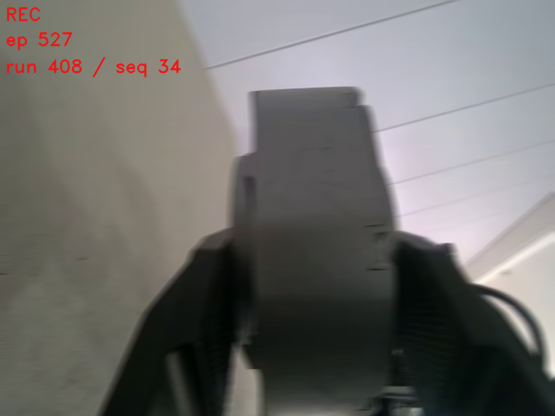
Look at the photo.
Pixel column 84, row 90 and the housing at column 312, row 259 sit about 18.6 cm from each other.
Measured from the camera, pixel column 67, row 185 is 15.6 cm away.
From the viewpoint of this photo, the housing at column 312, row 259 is 7.4 cm away.
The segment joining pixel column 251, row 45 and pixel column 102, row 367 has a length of 65.5 cm.
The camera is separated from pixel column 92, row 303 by 15.3 cm.
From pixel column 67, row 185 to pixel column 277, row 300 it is 13.3 cm.
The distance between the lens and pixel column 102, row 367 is 14.9 cm.
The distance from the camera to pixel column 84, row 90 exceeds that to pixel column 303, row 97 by 8.7 cm.
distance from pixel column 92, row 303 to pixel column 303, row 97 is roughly 13.1 cm
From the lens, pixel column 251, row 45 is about 66.7 cm away.
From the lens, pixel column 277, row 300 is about 7.3 cm away.
